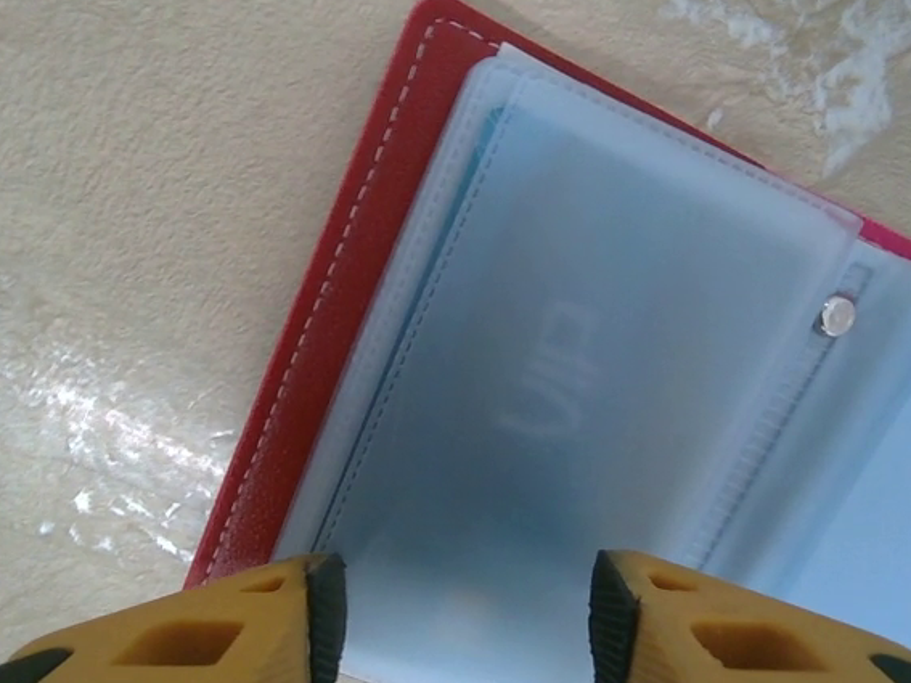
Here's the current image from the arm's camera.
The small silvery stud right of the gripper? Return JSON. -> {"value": true}
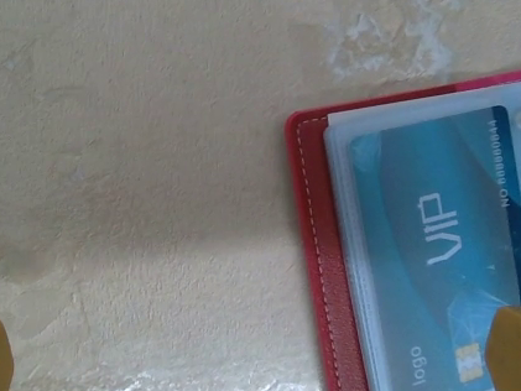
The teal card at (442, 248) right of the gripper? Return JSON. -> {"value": true}
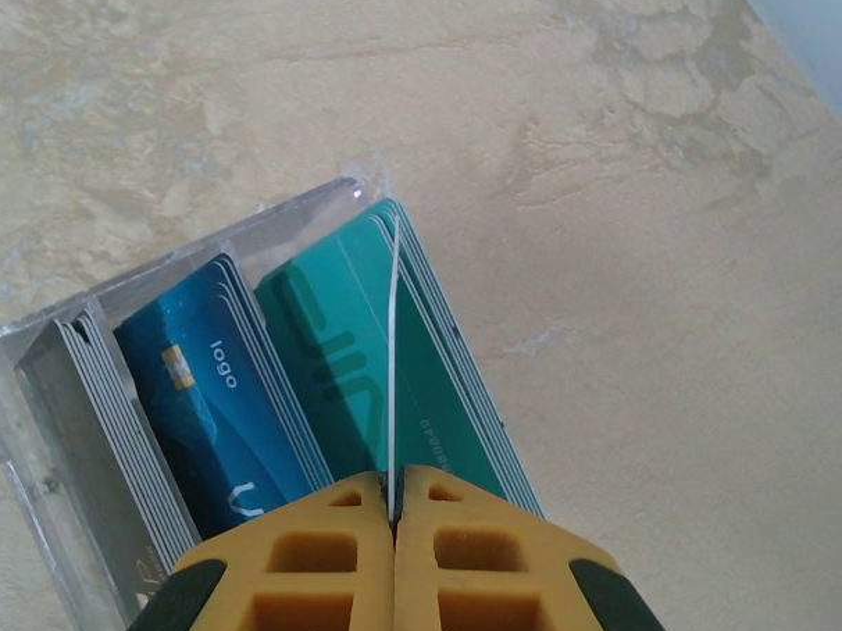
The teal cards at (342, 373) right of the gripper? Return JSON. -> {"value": false}
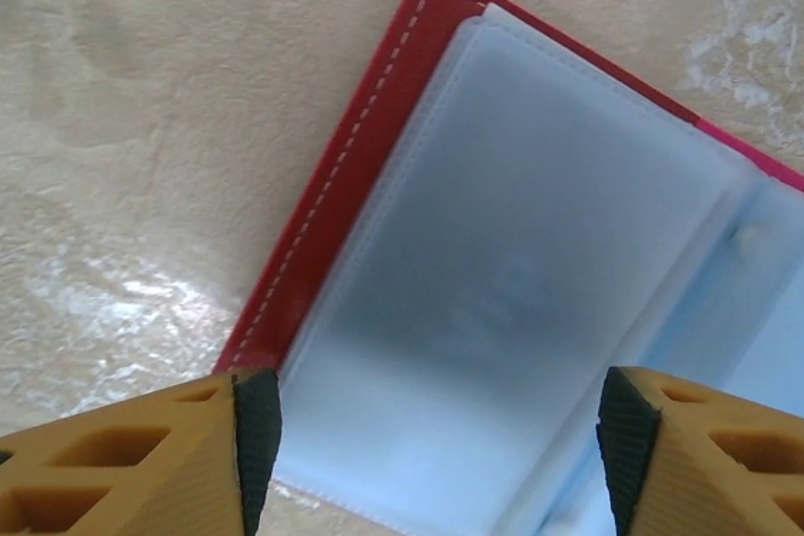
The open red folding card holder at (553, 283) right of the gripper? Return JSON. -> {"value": true}
